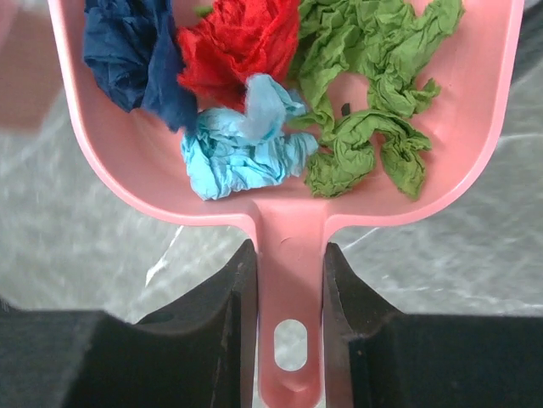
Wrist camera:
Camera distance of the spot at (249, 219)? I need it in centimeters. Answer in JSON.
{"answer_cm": 12.8}
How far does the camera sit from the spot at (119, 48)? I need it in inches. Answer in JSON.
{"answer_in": 4.5}
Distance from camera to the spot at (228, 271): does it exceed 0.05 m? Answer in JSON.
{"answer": true}
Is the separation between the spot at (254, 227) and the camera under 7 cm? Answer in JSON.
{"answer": false}
